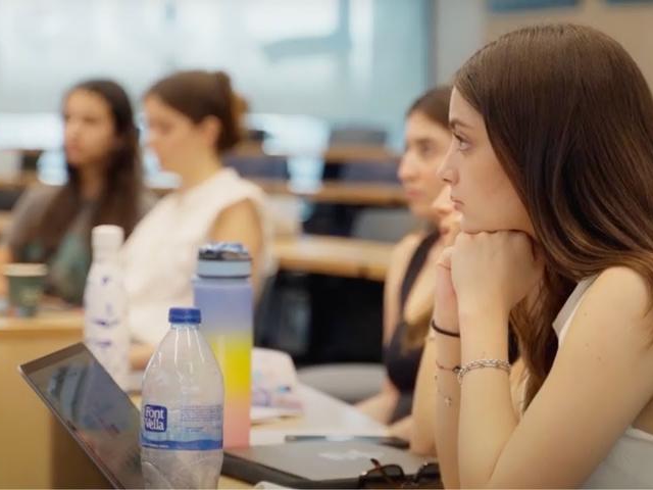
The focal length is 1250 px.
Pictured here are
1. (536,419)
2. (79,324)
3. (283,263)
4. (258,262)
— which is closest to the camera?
(536,419)

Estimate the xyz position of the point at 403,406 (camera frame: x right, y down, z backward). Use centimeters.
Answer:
(16, 34, -267)

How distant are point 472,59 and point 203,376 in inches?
20.6

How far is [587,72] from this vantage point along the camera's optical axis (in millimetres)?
1504

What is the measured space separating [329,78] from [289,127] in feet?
1.58

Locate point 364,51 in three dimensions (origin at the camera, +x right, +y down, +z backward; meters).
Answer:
(0.30, -1.51, -9.77)

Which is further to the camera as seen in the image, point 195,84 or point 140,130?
point 140,130

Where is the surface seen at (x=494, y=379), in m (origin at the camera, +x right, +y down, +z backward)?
(0.21, 0.17, -1.55)

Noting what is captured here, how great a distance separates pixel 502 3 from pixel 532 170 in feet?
18.9

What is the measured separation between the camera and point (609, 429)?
4.80 ft

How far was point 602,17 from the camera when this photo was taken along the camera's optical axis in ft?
21.4

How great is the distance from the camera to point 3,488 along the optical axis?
2352 millimetres

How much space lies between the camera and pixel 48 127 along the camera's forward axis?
9.19 metres

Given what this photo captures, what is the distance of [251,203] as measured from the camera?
3.16 meters

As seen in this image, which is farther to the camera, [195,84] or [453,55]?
[453,55]

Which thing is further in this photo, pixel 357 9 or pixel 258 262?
pixel 357 9

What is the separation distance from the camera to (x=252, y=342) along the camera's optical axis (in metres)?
1.96

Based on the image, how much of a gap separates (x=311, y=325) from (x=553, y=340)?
13.5 ft

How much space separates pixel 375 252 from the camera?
509 cm

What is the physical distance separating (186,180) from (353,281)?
2.25 metres

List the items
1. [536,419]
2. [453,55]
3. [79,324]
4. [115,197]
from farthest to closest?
[453,55] > [115,197] > [79,324] > [536,419]

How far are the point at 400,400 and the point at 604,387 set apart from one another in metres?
1.27

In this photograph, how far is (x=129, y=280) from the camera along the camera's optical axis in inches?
125
